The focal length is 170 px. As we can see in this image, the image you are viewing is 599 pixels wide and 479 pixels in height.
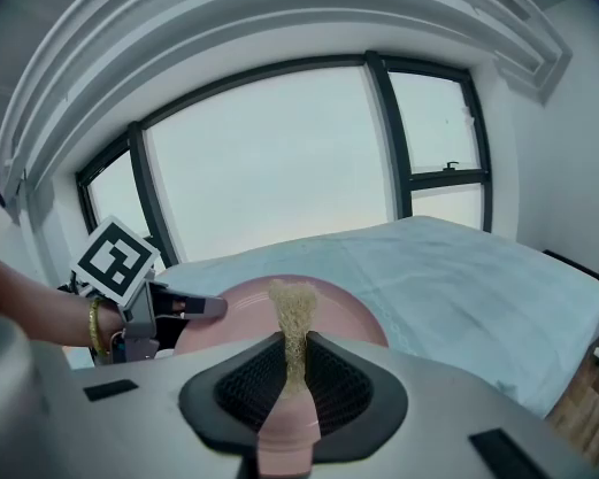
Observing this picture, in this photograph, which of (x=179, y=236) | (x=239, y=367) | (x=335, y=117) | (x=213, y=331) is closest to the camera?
(x=239, y=367)

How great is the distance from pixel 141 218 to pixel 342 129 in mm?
1556

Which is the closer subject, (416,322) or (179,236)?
(416,322)

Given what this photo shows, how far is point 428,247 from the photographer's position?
0.438 meters

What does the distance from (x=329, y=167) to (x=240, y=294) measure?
1.004 m

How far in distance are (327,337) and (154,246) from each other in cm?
141.7

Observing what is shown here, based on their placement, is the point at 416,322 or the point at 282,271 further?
the point at 282,271

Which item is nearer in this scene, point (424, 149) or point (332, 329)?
point (332, 329)

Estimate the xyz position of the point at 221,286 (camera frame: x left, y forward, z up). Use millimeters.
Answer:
(238, 488, -143)

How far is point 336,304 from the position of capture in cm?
24.9

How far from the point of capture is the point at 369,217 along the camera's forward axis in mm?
1148

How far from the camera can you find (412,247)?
465 mm

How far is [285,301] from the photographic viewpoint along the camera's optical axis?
111 millimetres

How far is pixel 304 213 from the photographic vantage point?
3.695 feet

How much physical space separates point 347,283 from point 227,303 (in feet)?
0.841

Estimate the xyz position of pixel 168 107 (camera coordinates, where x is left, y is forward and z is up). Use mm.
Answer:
(877, 839, 909)

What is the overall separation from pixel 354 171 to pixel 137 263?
1163 mm

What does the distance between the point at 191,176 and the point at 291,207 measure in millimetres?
717

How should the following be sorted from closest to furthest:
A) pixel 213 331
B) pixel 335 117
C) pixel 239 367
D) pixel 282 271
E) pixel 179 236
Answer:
pixel 239 367
pixel 213 331
pixel 282 271
pixel 335 117
pixel 179 236

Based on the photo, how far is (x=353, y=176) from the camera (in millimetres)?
1071

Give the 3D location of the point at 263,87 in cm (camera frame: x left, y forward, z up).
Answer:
(22.0, 89.4, 96.9)

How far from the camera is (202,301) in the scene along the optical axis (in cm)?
19.3

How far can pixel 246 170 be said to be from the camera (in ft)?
3.405
